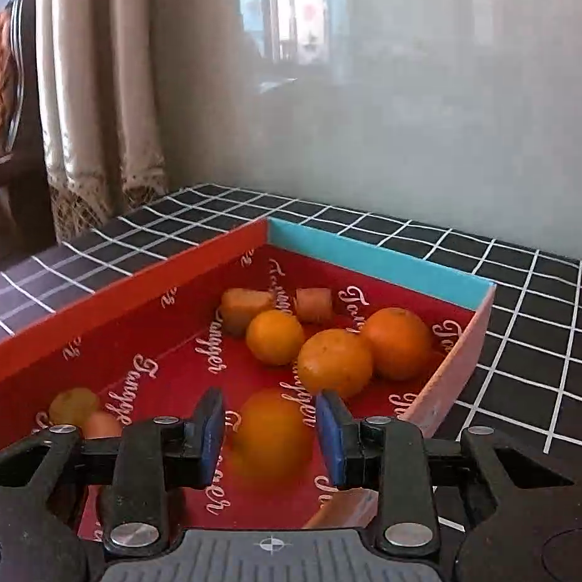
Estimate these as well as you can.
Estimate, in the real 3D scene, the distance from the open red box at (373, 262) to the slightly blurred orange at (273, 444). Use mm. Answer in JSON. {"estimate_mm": 130}
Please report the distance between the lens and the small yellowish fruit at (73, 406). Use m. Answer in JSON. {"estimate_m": 0.207}
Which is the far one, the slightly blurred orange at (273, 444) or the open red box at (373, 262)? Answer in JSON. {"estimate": "open red box"}
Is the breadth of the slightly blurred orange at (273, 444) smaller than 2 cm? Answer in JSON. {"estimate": false}
